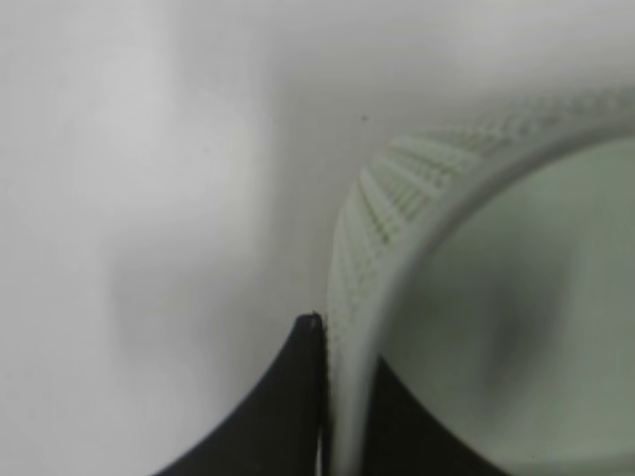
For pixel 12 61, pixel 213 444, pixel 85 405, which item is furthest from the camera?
pixel 85 405

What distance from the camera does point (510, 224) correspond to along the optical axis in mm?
151

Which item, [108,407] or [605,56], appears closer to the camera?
[605,56]

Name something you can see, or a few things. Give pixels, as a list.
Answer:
- basket wall [397,199]

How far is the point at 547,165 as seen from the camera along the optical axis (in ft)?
0.481

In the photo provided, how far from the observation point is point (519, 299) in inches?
6.21

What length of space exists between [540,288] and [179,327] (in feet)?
0.396

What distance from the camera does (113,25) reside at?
13.8cm

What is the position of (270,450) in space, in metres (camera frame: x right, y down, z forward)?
(-0.006, 0.031, 0.066)

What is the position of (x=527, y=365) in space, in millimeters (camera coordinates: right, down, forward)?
(70, 48, 164)

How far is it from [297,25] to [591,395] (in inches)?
6.18

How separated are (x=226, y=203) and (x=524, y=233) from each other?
0.309 feet

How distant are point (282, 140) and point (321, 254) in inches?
1.61

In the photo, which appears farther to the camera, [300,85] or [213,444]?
[300,85]

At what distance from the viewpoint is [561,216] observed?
15.1 cm

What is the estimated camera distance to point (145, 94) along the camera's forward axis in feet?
0.481

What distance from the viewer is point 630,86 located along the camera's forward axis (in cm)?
15.8

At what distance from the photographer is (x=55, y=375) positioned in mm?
173
